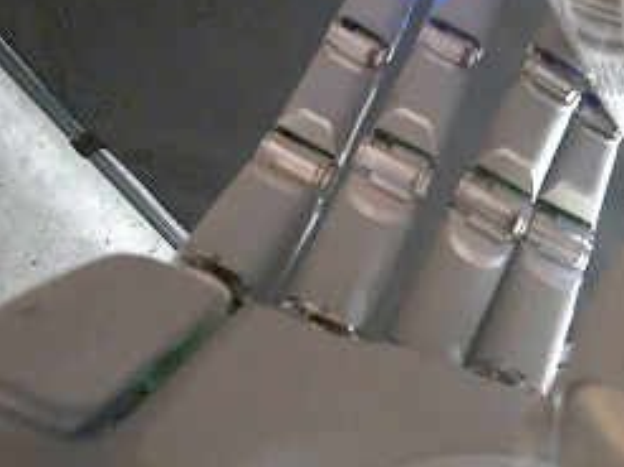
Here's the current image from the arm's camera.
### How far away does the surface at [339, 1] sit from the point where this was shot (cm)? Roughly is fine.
About 59 centimeters

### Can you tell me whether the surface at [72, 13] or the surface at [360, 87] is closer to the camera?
The surface at [360, 87]

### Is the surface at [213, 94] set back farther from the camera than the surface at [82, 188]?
No

